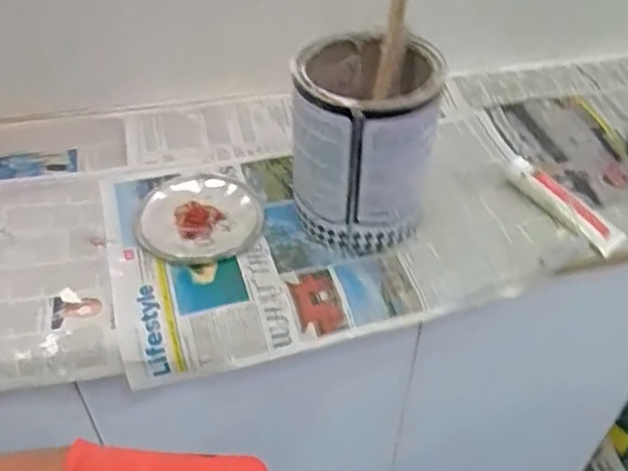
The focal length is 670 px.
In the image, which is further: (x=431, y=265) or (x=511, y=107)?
(x=511, y=107)

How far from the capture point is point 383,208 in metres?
0.764

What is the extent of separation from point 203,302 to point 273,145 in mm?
306

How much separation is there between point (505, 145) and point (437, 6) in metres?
0.336

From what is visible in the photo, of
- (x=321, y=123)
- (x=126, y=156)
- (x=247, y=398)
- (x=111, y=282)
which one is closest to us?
(x=321, y=123)

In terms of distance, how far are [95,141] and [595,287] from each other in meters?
0.735

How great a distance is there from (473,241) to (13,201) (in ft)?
1.917

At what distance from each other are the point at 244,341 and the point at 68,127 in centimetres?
47.4

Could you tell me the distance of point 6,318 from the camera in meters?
0.719

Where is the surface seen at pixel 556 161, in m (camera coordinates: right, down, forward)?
(0.332, -0.102, 0.917)

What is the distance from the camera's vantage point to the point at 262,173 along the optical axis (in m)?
0.907

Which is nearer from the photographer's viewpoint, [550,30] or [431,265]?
[431,265]

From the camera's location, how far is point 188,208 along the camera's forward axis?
2.773 ft

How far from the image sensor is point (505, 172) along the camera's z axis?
34.50 inches

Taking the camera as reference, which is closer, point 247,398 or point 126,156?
point 247,398

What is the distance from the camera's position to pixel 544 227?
82.3 cm

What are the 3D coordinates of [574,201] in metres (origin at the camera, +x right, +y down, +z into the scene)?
(0.330, -0.043, 0.847)

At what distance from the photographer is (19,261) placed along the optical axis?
2.577 feet

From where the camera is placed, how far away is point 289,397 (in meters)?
0.864

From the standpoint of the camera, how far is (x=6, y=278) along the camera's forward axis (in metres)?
0.761

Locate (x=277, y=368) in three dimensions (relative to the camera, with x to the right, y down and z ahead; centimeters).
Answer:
(-4.6, 16.4, 82.8)

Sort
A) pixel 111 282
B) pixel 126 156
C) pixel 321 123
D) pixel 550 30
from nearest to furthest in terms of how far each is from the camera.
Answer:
pixel 321 123, pixel 111 282, pixel 126 156, pixel 550 30

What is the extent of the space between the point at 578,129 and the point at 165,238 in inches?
24.12
